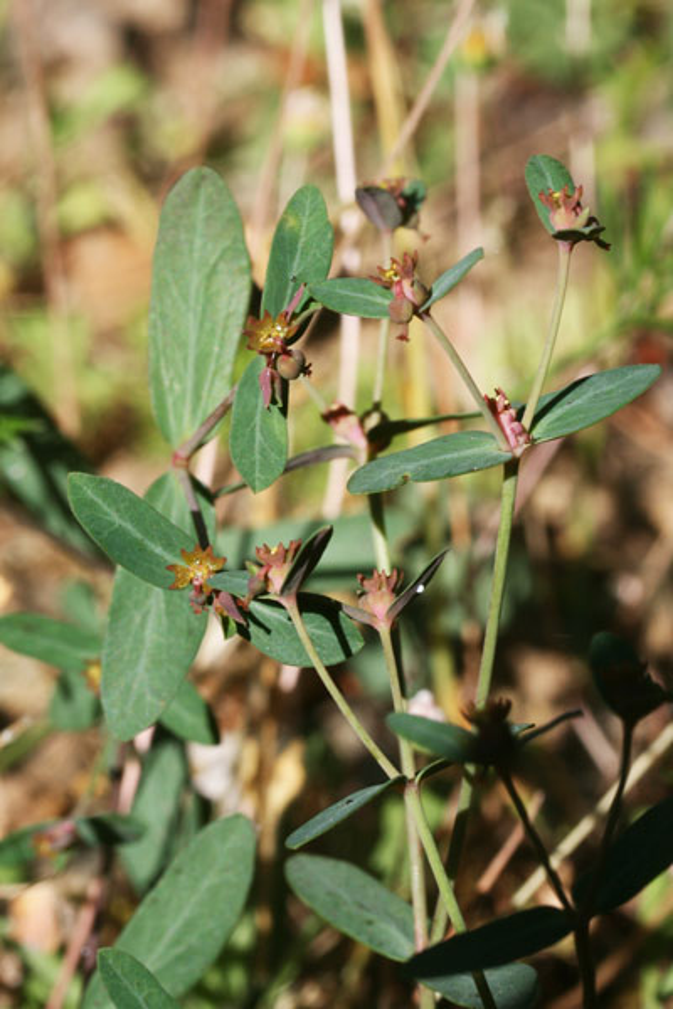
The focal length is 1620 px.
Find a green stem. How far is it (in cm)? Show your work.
Position in the image: (485, 668)
Edges: (434, 937), (515, 459)
Apparent size = sqrt((515 - 434)^2 + (937 - 459)^2) = 485 px
Real size: about 6.7 cm
Distance = focal length * real size / apparent size = 1620 * 6.7 / 485 = 22.4 cm
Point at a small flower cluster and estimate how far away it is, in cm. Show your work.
Position in the image: (275, 352)
Edges: (268, 311), (280, 401)
Apparent size = sqrt((280 - 268)^2 + (401 - 311)^2) = 91 px
Real size: about 1.3 cm
Distance = focal length * real size / apparent size = 1620 * 1.3 / 91 = 23.1 cm
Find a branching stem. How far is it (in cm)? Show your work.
Position in the image: (337, 692)
Edges: (281, 599), (391, 777)
Apparent size = sqrt((391 - 281)^2 + (777 - 599)^2) = 209 px
Real size: about 2.9 cm
Distance = focal length * real size / apparent size = 1620 * 2.9 / 209 = 22.5 cm
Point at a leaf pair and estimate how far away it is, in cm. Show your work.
Position in the image: (483, 446)
Edges: (352, 490), (658, 375)
Apparent size = sqrt((658 - 352)^2 + (490 - 375)^2) = 327 px
Real size: about 4.6 cm
Distance = focal length * real size / apparent size = 1620 * 4.6 / 327 = 22.8 cm
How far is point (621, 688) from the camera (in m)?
0.213
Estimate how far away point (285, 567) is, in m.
0.220
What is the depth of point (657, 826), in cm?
22.3
